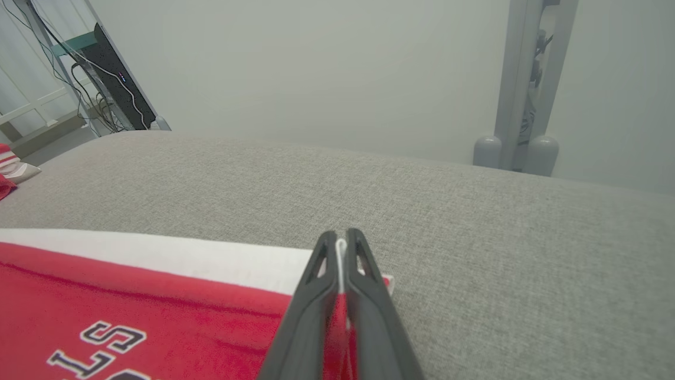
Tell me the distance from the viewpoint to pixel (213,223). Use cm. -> 19.3 cm
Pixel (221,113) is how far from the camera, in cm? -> 77.4 cm
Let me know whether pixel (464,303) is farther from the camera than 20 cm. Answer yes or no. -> No
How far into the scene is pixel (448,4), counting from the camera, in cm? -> 38.5 cm
